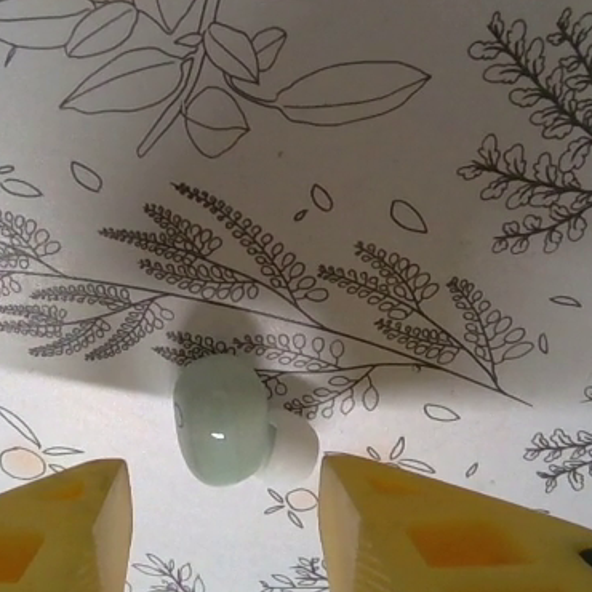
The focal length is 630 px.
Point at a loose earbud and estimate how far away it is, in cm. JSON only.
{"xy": [221, 424], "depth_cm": 9.8}
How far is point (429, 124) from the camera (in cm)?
8.7
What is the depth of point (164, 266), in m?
0.098
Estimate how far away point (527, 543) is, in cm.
6.5
